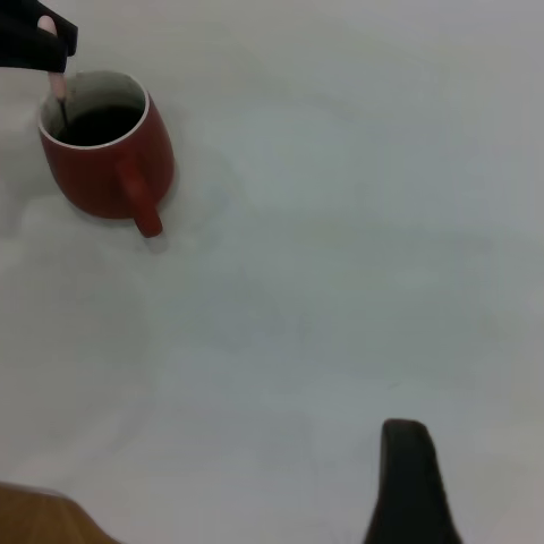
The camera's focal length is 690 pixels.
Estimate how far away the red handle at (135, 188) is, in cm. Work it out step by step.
Real size ≈ 6.3 cm
Endpoints: (124, 159), (154, 236)
Size in the image = sqrt((154 - 124)^2 + (236 - 159)^2) = 83 px
Depth = focal length * real size / size in the image = 690 * 6.3 / 83 = 52.4 cm
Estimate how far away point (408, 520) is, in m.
0.093
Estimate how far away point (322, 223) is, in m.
0.566
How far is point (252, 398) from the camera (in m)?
0.491
